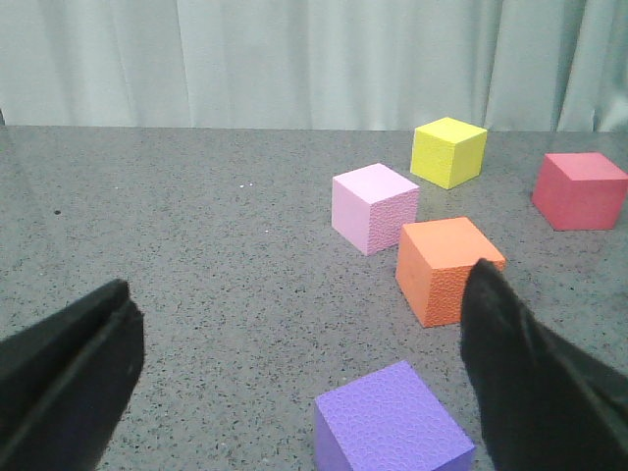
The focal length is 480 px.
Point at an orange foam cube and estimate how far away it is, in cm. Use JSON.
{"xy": [439, 250], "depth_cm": 37.0}
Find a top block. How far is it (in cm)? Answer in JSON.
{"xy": [447, 146], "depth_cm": 55.0}
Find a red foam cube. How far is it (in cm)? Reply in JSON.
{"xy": [581, 190], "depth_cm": 47.5}
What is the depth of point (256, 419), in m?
0.316
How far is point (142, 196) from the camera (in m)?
0.565
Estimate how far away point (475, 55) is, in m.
0.675
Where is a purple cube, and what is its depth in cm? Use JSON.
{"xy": [383, 422], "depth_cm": 24.8}
